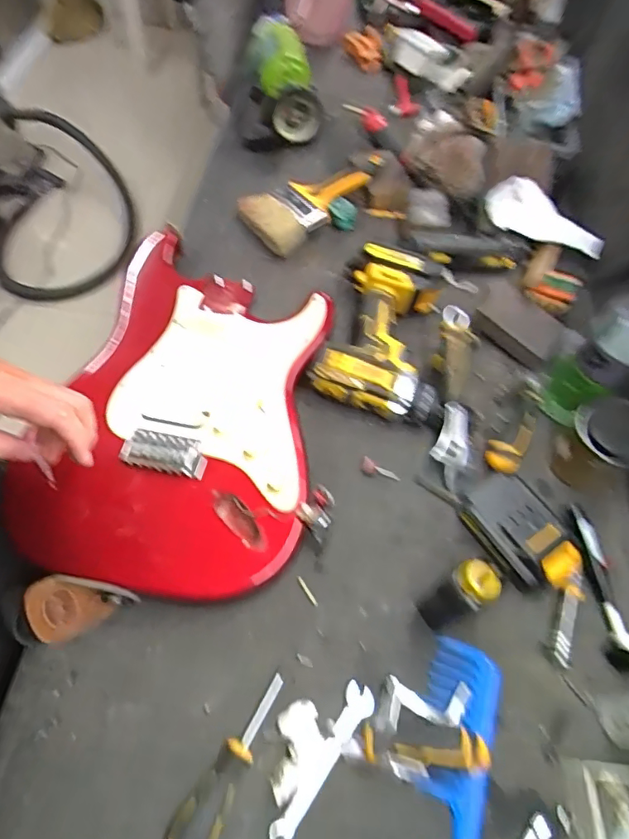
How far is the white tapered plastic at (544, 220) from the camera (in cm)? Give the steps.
Opposite edges: (483, 201), (603, 241)
True size: about 17.4 cm
Apparent size = sqrt((603 - 483)^2 + (241 - 201)^2) = 126 px
Focal length: about 510 px
Depth = focal length * true size / apparent size = 510 * 17.4 / 126 = 70.4 cm
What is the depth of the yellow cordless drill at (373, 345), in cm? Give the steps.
Opposite edges: (422, 257), (364, 411)
True size: about 19.8 cm
Apparent size = sqrt((422 - 364)^2 + (411 - 257)^2) = 165 px
Depth = focal length * true size / apparent size = 510 * 19.8 / 165 = 61.2 cm
